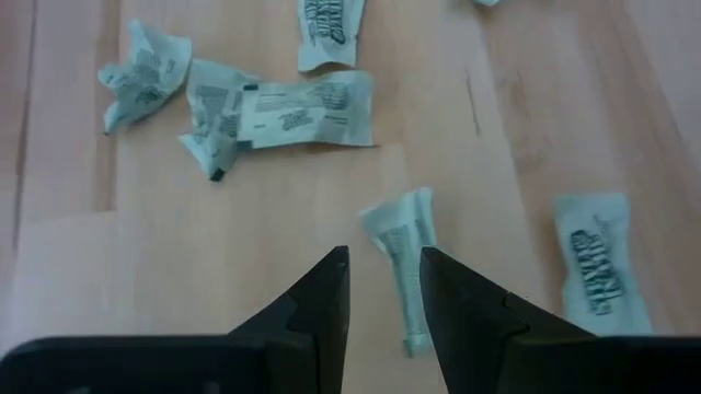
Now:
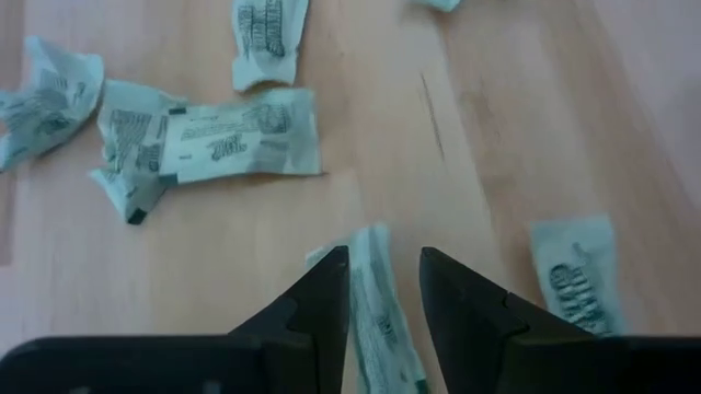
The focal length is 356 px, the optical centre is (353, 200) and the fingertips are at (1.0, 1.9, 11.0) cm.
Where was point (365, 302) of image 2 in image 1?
[411, 254]
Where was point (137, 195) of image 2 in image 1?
[219, 156]
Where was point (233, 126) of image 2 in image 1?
[300, 102]
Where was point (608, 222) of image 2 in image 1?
[623, 198]
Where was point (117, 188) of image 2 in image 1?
[204, 150]
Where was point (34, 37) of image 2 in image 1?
[136, 21]
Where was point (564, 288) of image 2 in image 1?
[582, 250]
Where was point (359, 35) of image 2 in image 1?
[410, 26]
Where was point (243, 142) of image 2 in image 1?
[309, 116]
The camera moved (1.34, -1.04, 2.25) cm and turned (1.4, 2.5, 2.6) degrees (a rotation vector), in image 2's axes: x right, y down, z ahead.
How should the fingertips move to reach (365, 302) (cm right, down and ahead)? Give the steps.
Same point in image 1: (411, 254)
Lens distortion: small
Without the rotation = (411, 254) rotated by (-1.4, -2.5, -2.6) degrees = (398, 260)
Shift in y = 260 − 302 = -42 px
Pixels from centre = 260 − 200 = 60 px
Depth = (focal length × move down − pixels from centre × move ahead) ÷ shift = (356 × (-1.04) − 60 × 2.25) ÷ (-42) = (-370.24 − 135) ÷ (-42) = -505.24 ÷ (-42) = 12.0 cm
Right of the camera = (x − centre x) × depth ÷ focal length = (365 − 353) × 12.0 ÷ 356 = 0.4 cm
Down from the camera = (y − centre y) × depth ÷ focal length = (302 − 200) × 12.0 ÷ 356 = 3.4 cm
Offset = (right, down, depth) − fingertips = (0.4, 3.4, 12.0) − (1.0, 1.9, 11.0) = (-0.6, 1.5, 1.0) cm
Between the fingers? no
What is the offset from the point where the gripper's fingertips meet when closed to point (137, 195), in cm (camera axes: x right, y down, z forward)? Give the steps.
Same point in image 1: (219, 156)
Lens distortion: small
Without the rotation = (219, 156) rotated by (-1.4, -2.5, -2.6) degrees = (200, 171)
Shift in x = 200 − 137 = 63 px
Pixels from centre = 200 − 353 = -153 px
Depth = (focal length × move right − pixels from centre × move ahead) ÷ shift = (356 × 1.34 − (-153) × 2.25) ÷ 63 = (477.04 − (-344.25)) ÷ 63 = 821.29 ÷ 63 = 13.0 cm
Right of the camera = (x − centre x) × depth ÷ focal length = (137 − 353) × 13.0 ÷ 356 = -7.9 cm
Down from the camera = (y − centre y) × depth ÷ focal length = (195 − 200) × 13.0 ÷ 356 = -0.2 cm
Offset = (right, down, depth) − fingertips = (-7.9, -0.2, 13.0) − (1.0, 1.9, 11.0) = (-8.9, -2.1, 2.0) cm
Between the fingers? no
